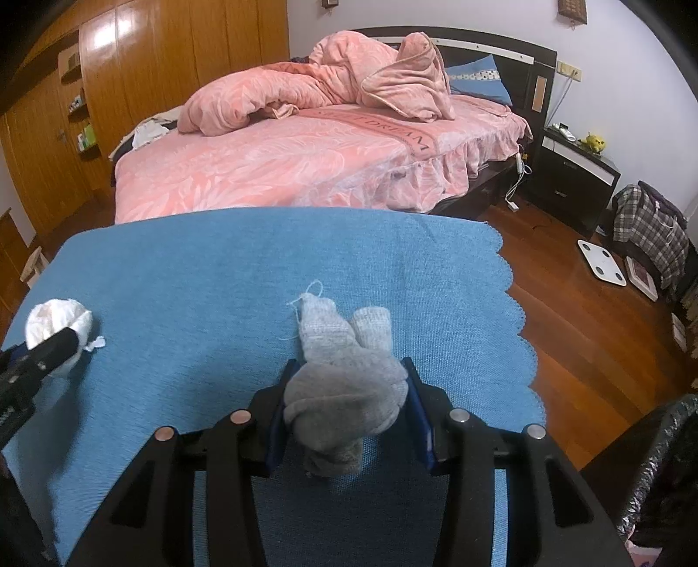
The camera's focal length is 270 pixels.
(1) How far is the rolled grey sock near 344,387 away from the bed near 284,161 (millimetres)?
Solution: 478 mm
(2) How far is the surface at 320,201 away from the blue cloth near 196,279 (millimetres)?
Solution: 326 mm
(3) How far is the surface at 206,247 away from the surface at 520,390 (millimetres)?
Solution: 236 mm
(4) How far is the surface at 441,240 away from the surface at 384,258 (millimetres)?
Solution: 50 mm
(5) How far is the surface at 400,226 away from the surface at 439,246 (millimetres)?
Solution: 35 mm
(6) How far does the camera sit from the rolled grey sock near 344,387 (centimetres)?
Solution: 7.6 cm
